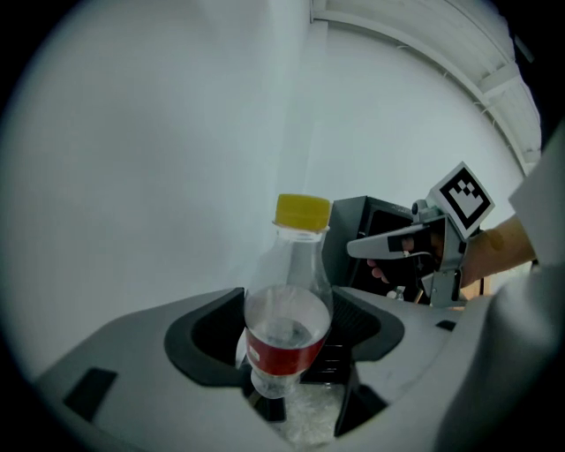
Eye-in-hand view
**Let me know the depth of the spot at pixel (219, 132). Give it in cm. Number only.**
21.0

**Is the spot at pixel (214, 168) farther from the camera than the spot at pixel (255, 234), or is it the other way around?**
spot at pixel (255, 234)

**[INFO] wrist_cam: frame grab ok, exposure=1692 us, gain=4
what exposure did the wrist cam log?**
1692 us

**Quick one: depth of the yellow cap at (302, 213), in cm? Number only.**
6.1

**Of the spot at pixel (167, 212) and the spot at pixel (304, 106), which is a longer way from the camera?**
spot at pixel (304, 106)

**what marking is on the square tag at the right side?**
black and white fiducial-style pattern

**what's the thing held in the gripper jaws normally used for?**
holding drinks

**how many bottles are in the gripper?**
one

